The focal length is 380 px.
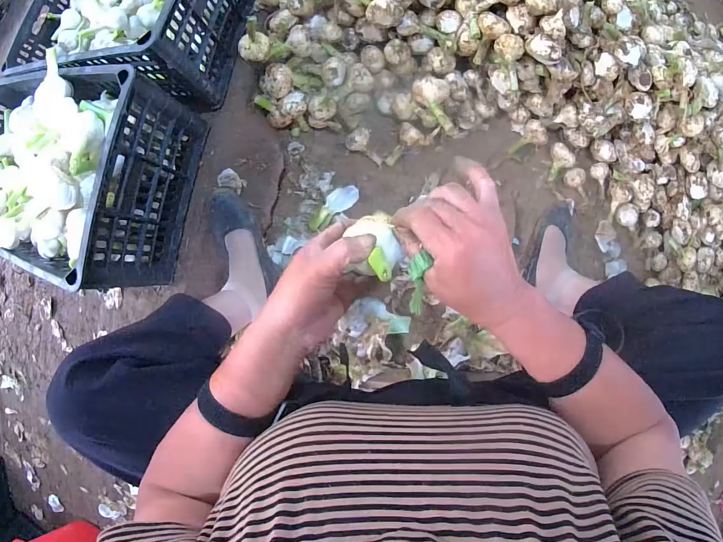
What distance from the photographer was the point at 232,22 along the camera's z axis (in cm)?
53.5

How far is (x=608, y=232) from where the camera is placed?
680 mm

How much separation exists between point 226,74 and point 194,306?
40.2 cm

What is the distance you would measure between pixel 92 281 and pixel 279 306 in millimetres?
287

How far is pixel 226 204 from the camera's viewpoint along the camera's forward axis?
1.924 ft

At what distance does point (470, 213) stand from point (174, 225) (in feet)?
1.60

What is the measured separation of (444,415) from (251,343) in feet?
0.52

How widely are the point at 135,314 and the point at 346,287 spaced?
472 millimetres

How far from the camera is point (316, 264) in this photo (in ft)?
0.97

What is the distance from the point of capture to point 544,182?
2.227 ft

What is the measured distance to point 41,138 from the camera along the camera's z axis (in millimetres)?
348

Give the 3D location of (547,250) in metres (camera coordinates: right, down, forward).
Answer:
(0.333, -0.030, 0.619)

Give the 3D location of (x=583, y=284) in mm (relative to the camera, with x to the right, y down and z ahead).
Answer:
(368, 29, 550)

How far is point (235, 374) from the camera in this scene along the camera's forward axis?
0.29 meters

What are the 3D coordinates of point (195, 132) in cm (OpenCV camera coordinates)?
(-27.4, -22.9, 55.6)

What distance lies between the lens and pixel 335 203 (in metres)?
0.67

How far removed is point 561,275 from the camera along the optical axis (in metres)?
0.57
